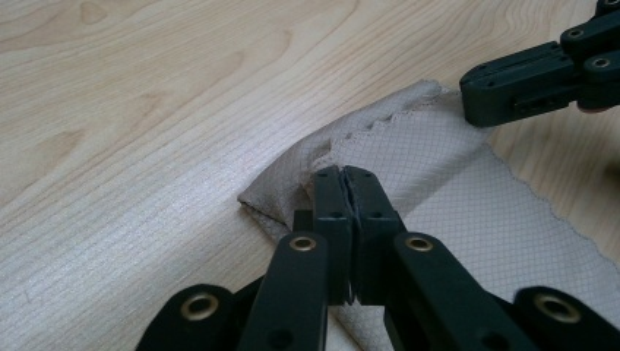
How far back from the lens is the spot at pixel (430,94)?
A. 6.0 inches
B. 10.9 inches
A. 6.0 inches
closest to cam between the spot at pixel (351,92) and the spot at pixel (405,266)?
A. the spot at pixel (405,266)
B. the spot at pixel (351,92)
A. the spot at pixel (405,266)
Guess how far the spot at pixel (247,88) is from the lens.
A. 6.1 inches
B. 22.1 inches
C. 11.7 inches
A. 6.1 inches
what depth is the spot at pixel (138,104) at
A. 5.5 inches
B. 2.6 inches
A. 5.5 inches
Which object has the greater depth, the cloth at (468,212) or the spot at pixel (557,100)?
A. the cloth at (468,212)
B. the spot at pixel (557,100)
A. the cloth at (468,212)
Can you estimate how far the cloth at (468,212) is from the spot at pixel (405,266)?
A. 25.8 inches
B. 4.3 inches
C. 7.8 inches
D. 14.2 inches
B. 4.3 inches
